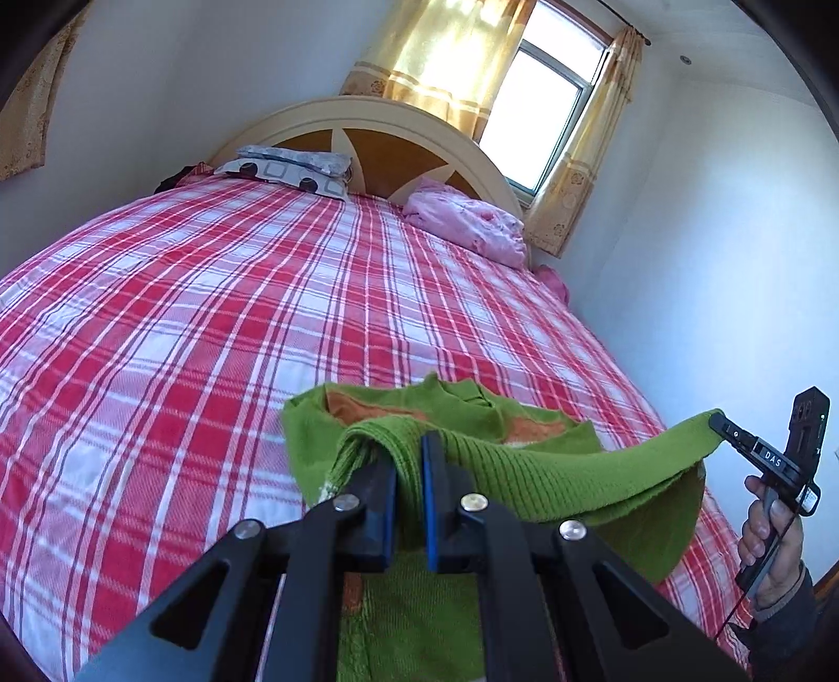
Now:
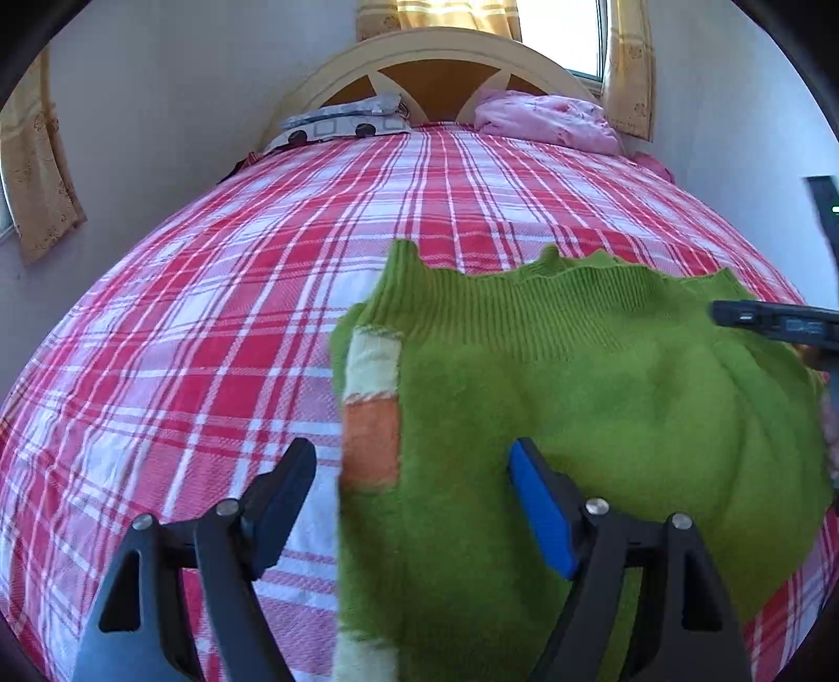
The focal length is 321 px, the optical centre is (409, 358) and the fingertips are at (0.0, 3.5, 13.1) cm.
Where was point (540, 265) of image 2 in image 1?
[423, 386]
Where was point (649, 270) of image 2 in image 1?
[504, 399]
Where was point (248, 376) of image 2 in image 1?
[217, 428]
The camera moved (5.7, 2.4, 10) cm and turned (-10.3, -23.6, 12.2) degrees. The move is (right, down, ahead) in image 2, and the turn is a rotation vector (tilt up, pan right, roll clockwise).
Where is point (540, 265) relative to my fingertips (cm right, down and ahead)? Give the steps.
Same point in image 1: (423, 386)
Lens distortion: too large to triangulate
Depth by eye ≈ 22.8 cm
Right of the camera ≈ 10.2 cm
Down from the camera ≈ -7.2 cm
From the fingertips = (right, down, depth) - fingertips = (10.2, -7.2, 22.8) - (0.0, 3.5, 13.1) = (10.2, -10.7, 9.7) cm
If I closed now, would that point be between the fingertips? no
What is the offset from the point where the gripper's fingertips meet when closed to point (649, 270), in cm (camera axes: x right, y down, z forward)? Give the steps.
Same point in image 1: (504, 399)
Lens distortion: too large to triangulate
Depth by eye ≈ 18.6 cm
Right of the camera ≈ 18.1 cm
Down from the camera ≈ -6.6 cm
From the fingertips = (right, down, depth) - fingertips = (18.1, -6.6, 18.6) - (0.0, 3.5, 13.1) = (18.1, -10.1, 5.5) cm
If I closed now, would that point be between the fingertips? no
